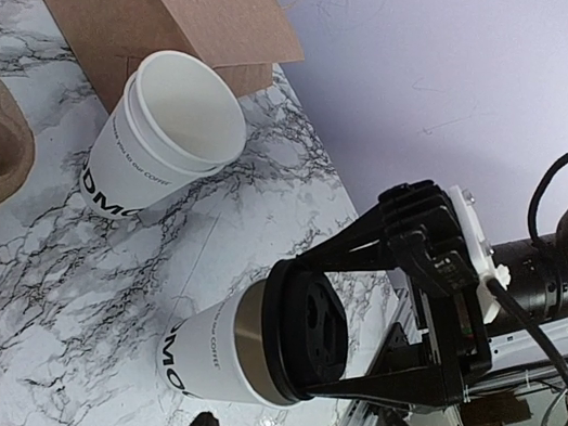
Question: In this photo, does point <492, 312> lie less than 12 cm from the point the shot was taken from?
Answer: No

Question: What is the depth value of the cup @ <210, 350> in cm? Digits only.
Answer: 21.0

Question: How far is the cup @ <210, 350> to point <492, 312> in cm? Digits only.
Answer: 16.3

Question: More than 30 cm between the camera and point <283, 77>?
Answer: Yes

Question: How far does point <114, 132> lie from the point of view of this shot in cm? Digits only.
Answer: 21.4

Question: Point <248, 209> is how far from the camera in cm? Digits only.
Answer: 42.9

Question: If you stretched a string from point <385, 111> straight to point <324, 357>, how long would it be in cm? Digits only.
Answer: 56.7

